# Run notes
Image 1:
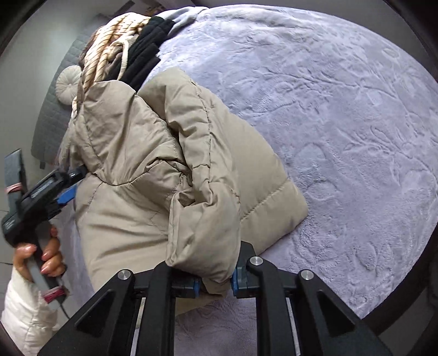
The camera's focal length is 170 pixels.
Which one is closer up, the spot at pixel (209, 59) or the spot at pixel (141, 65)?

spot at pixel (209, 59)

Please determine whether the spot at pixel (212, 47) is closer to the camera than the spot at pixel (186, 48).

Yes.

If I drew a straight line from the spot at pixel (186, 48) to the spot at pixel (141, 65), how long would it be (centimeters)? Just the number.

17.1

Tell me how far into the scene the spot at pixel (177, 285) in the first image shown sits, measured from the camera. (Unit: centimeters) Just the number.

5.9

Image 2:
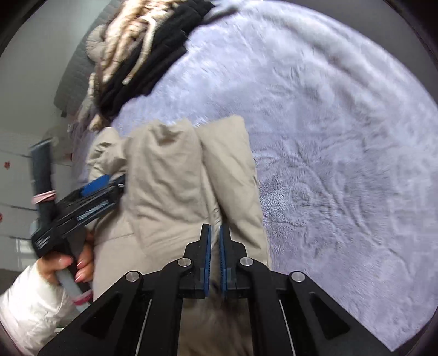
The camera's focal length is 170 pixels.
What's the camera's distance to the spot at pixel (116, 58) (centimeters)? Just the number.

35.1

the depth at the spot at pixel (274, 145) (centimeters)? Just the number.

17.2

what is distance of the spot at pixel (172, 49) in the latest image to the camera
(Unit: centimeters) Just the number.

31.5

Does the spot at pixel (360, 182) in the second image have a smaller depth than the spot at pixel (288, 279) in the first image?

No.

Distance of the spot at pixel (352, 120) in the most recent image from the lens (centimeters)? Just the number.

12.2

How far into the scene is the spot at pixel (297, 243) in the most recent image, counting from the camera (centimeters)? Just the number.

15.1

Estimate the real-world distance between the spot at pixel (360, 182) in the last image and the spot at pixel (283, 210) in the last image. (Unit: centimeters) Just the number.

8.8

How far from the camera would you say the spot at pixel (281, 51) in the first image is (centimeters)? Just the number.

18.3

